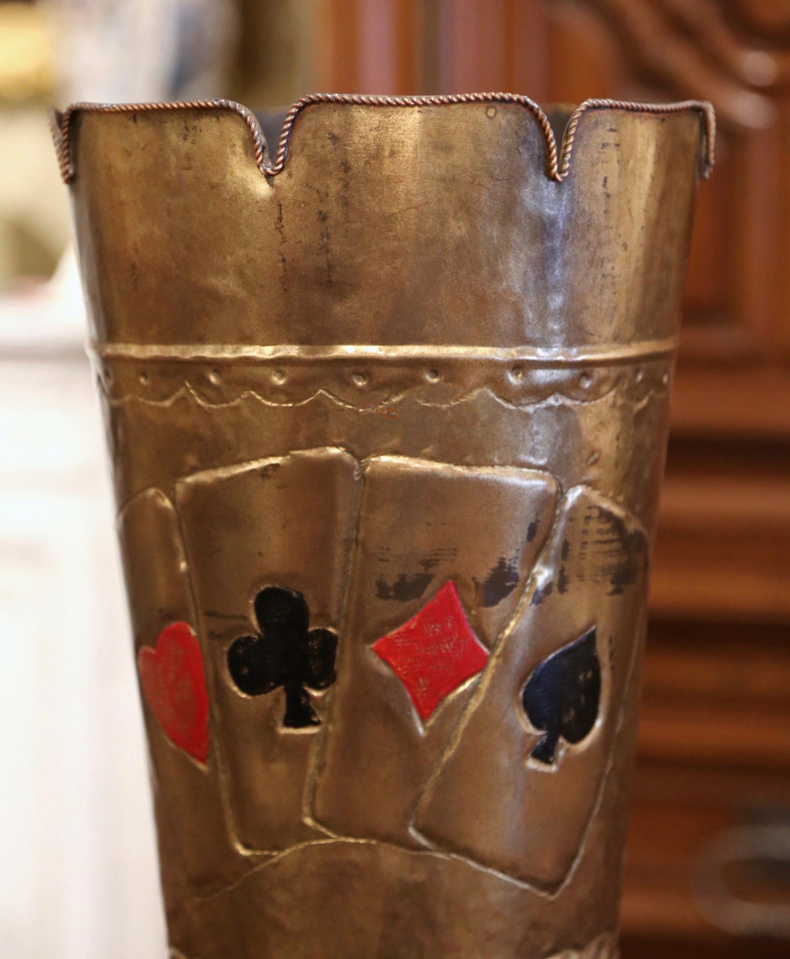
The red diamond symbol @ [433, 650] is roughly 1.8 in across.
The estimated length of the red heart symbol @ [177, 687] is 2.0 in.
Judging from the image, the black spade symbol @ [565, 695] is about 2.1 in long.
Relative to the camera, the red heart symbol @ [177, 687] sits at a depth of 24.4 in.
